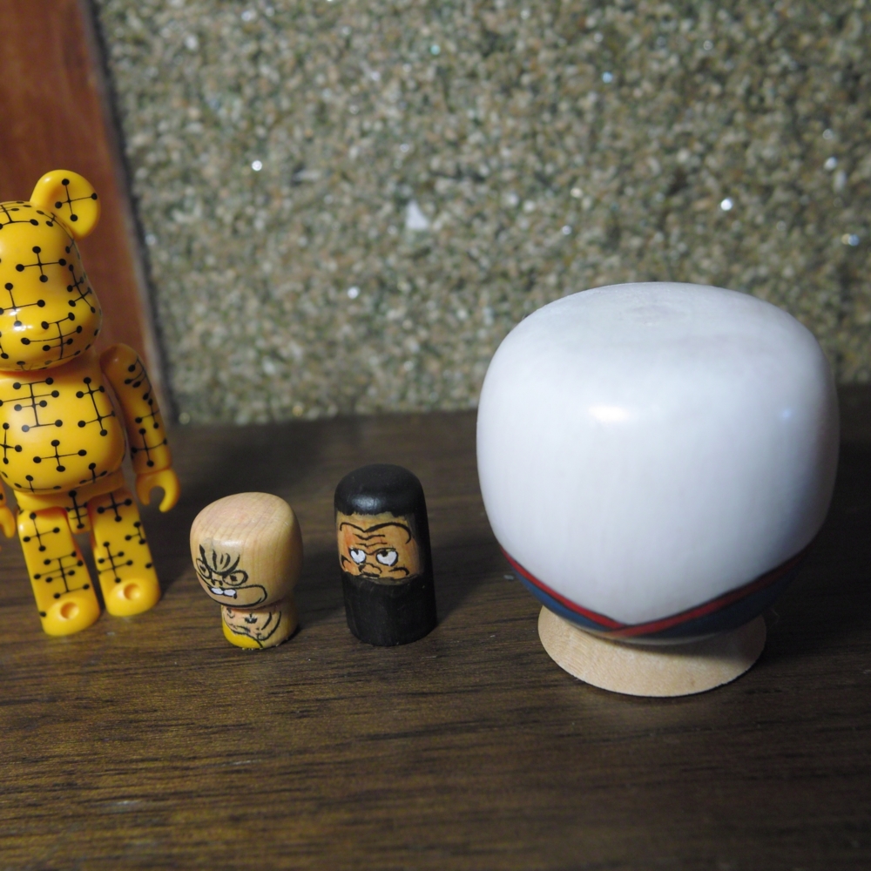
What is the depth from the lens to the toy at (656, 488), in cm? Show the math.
Edges: (656, 283), (656, 697)
True span parallel to the image plane ≈ 5.7 cm
Span in the image = 697 - 283 = 414 px
Focal length ≈ 940 px
Distance = focal length · true span / span in the image = 940 · 5.7 / 414 = 12.9 cm
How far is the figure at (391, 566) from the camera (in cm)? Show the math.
Edges: (376, 463), (395, 645)
True span parallel to the image plane ≈ 2.8 cm
Span in the image = √((395 - 376)² + (645 - 463)²) = 183 px
Distance = focal length · true span / span in the image = 940 · 2.8 / 183 = 14.4 cm
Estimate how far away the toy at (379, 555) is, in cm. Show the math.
Edges: (374, 464), (395, 645)
True span parallel to the image plane ≈ 2.8 cm
Span in the image = √((395 - 374)² + (645 - 464)²) = 182 px
Distance = focal length · true span / span in the image = 940 · 2.8 / 182 = 14.5 cm
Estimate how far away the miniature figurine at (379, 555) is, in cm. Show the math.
Edges: (376, 463), (394, 645)
True span parallel to the image plane ≈ 2.8 cm
Span in the image = √((394 - 376)² + (645 - 463)²) = 183 px
Distance = focal length · true span / span in the image = 940 · 2.8 / 183 = 14.4 cm
